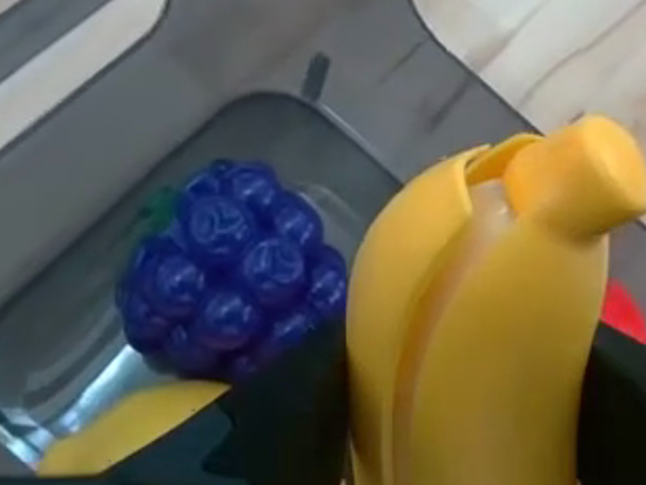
Is the yellow banana at <475, 364> nearer to the point the photo was taken from than pixel <619, 24>? Write 1 for yes and 0 for no. 1
Between pixel <607, 49> and pixel <135, 265>, which is at greater depth? Reply in plain English. Looks like pixel <607, 49>.
Give the depth of pixel <103, 362> relative to the camera. Report lengths in cm. A rough figure will do. Reply in plain English. Depth: 18 cm.
